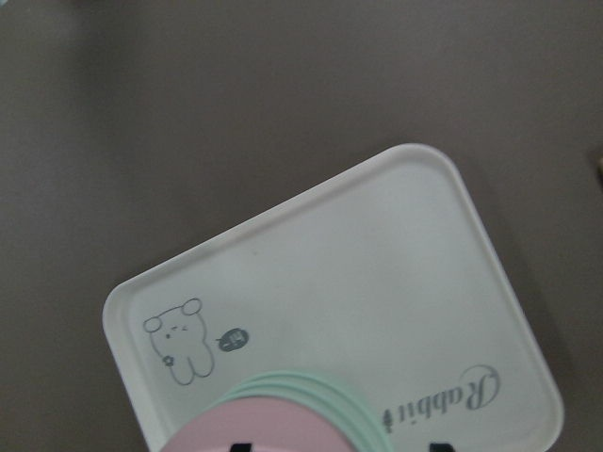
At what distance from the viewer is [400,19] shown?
0.997ft

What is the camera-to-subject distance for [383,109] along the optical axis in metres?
0.309

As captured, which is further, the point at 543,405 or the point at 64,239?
the point at 64,239

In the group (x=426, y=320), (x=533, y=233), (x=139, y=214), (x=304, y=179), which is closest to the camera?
(x=533, y=233)

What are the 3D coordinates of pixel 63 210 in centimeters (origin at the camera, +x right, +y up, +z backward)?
(-21.7, 1.3, -39.5)

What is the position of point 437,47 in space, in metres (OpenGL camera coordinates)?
(0.092, 0.121, -0.298)

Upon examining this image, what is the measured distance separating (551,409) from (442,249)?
0.125 metres

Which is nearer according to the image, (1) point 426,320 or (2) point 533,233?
(2) point 533,233

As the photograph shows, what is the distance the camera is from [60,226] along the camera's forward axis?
0.397 m

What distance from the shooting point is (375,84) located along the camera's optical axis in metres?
0.310

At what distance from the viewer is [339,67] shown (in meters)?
0.317

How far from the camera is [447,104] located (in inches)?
11.70

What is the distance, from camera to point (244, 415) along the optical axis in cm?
25.4

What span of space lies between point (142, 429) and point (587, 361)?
347mm

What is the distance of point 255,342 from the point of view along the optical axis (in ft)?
1.128

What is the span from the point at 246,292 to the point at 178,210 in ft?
0.292

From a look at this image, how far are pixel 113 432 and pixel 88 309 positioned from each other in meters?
0.112

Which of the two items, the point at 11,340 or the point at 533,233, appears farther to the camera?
the point at 11,340

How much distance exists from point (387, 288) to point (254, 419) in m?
0.127

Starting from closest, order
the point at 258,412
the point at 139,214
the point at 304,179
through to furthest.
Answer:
the point at 258,412, the point at 304,179, the point at 139,214

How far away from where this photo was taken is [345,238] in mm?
320

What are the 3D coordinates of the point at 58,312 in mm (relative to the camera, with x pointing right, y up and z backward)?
(-225, -81, -401)

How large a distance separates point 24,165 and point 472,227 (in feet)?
1.300
